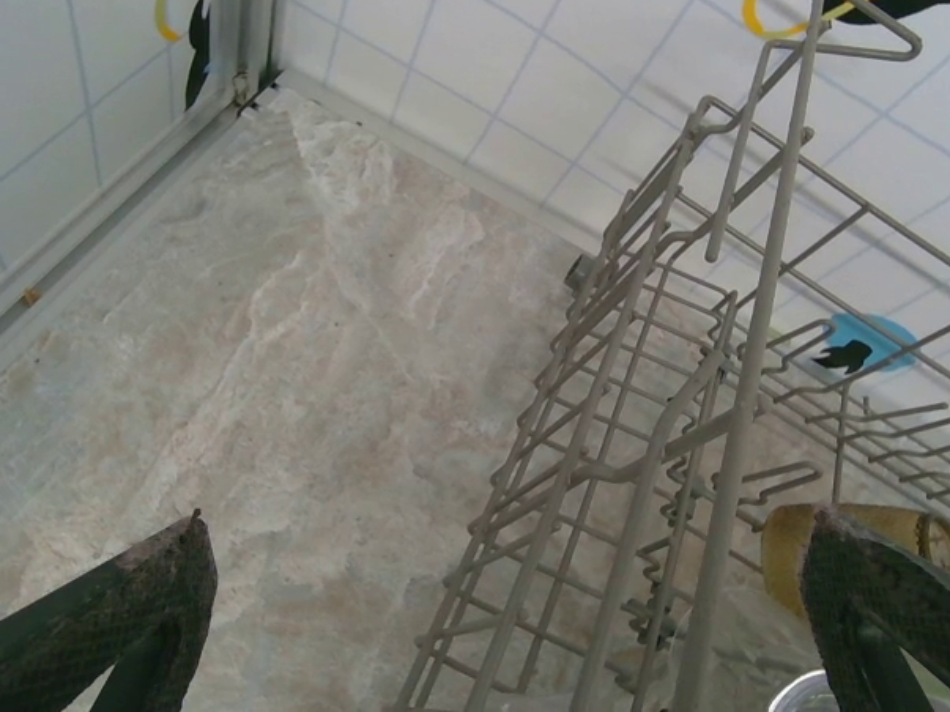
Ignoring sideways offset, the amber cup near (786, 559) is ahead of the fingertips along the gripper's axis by 17.1cm.
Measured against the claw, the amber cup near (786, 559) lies right.
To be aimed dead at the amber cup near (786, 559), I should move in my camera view down.
